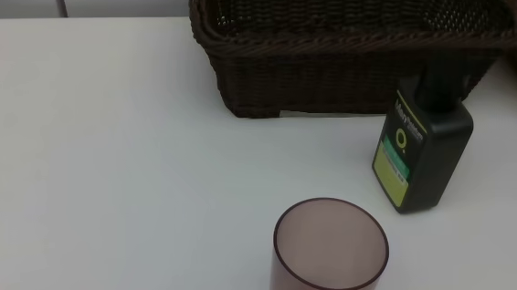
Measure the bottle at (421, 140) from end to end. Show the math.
Actual span: about 13.5 cm
Opposite edges: (395, 208), (457, 53)
Span in pixels = sqrt((457 - 395)^2 + (208 - 53)^2) = 167 px
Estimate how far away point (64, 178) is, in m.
0.48
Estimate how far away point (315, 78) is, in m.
0.49
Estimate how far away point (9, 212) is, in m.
0.45
